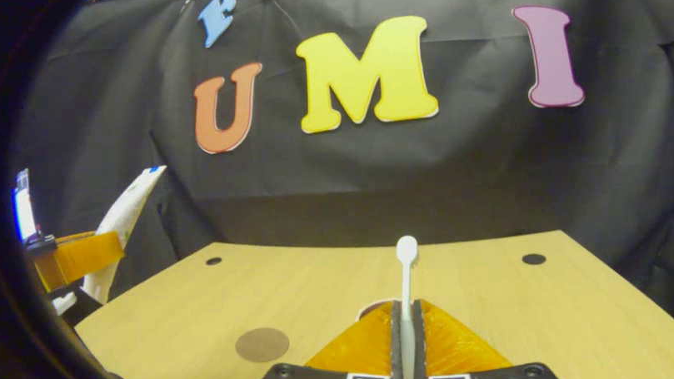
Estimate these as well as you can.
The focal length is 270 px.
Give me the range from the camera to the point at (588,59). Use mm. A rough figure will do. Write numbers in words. three hundred forty-one millimetres
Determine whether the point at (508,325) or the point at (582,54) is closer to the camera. the point at (508,325)
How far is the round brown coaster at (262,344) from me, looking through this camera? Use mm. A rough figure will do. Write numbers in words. three hundred fifty-seven millimetres
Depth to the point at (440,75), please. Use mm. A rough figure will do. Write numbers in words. five hundred thirty-two millimetres
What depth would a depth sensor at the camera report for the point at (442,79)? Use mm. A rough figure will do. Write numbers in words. five hundred thirty-two millimetres
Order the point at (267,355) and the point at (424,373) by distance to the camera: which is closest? the point at (424,373)
